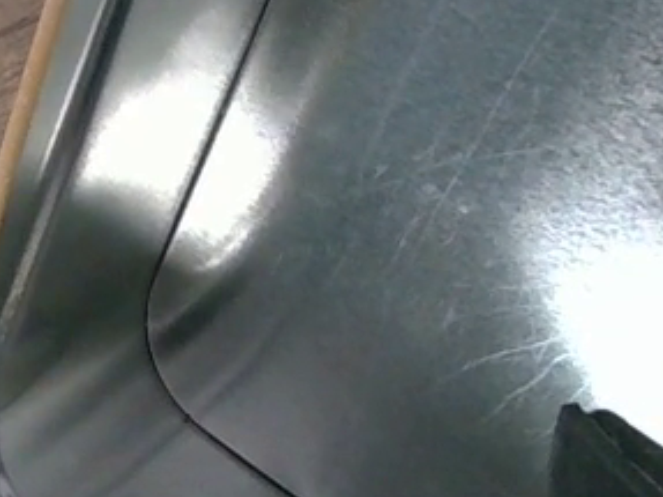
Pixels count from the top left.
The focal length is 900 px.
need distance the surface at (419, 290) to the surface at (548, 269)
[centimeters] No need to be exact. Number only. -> 2
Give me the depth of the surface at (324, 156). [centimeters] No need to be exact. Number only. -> 14
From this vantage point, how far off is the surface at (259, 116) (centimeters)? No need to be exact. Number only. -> 14
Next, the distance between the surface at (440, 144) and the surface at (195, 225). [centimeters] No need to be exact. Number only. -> 4
